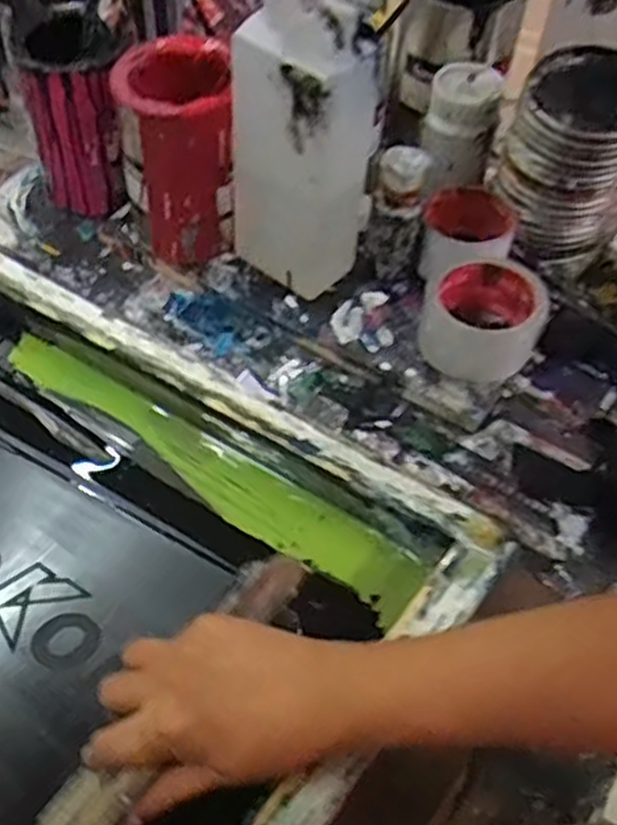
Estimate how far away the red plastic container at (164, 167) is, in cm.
69.4
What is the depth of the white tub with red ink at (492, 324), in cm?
65.2
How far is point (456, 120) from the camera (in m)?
0.691
